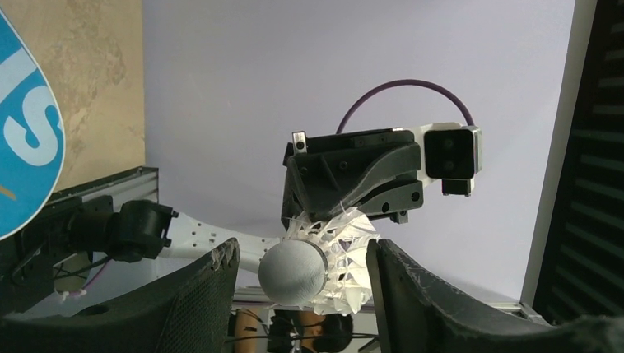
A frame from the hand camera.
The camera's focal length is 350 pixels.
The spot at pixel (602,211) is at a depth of 193.6 centimetres.
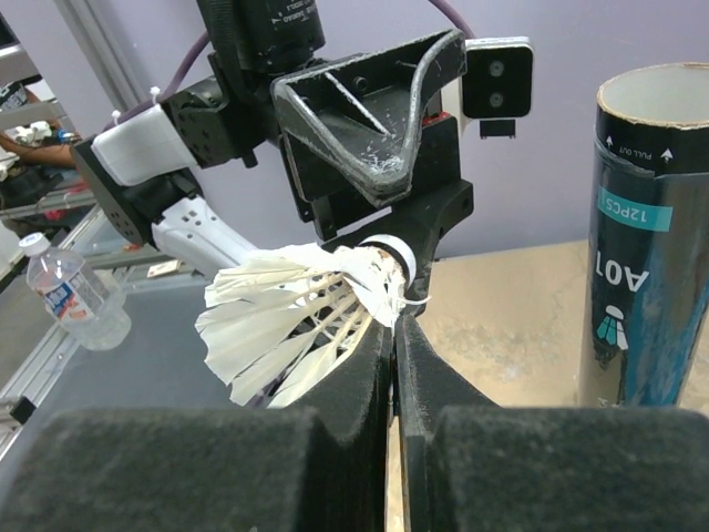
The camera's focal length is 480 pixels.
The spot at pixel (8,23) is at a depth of 66.6 centimetres.
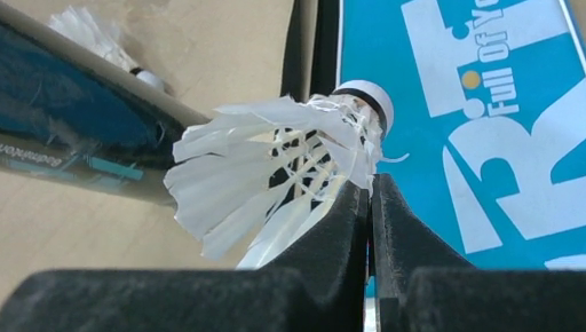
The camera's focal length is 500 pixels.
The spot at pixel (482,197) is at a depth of 29.1 centimetres.
